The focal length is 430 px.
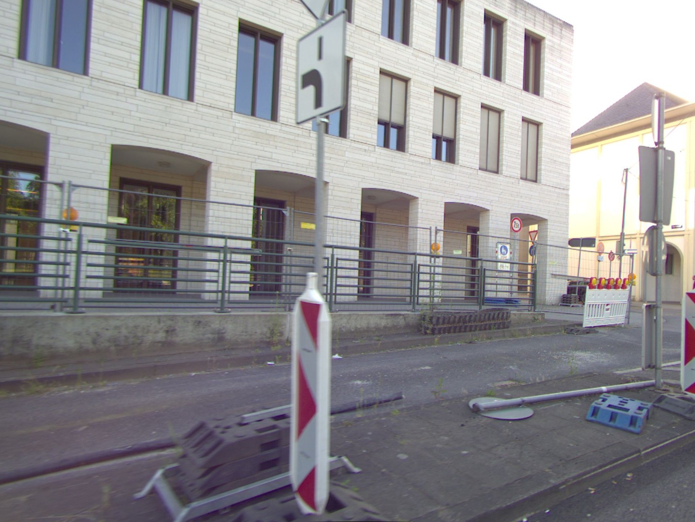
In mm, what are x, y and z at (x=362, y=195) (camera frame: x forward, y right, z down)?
(16907, 610, -2472)

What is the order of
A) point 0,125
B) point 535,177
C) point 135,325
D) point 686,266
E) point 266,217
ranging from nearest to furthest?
point 135,325, point 0,125, point 535,177, point 266,217, point 686,266

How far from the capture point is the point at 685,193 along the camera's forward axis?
25.2 m

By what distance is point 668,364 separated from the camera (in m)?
6.53

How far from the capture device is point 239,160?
12255 millimetres

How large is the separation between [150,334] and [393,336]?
13.6ft

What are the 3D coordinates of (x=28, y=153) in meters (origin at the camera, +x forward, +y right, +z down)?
(12.27, -8.88, -2.86)

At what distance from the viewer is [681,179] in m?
25.4

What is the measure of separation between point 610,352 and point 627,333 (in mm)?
2819

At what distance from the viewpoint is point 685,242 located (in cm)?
2508

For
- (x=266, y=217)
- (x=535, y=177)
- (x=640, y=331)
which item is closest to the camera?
(x=640, y=331)

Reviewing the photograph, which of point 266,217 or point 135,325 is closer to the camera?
point 135,325

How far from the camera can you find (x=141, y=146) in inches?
449

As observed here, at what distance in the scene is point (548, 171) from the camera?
18887 mm

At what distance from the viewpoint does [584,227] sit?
1220 inches

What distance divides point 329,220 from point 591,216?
2503 centimetres

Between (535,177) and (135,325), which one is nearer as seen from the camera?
(135,325)

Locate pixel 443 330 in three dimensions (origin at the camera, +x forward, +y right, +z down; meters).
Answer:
(8.69, 1.97, 1.36)

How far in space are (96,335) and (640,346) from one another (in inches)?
279

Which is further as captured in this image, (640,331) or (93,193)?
(93,193)

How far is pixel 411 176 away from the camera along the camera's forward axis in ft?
50.0

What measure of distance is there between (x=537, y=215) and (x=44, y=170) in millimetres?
18392

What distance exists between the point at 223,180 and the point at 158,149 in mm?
1786
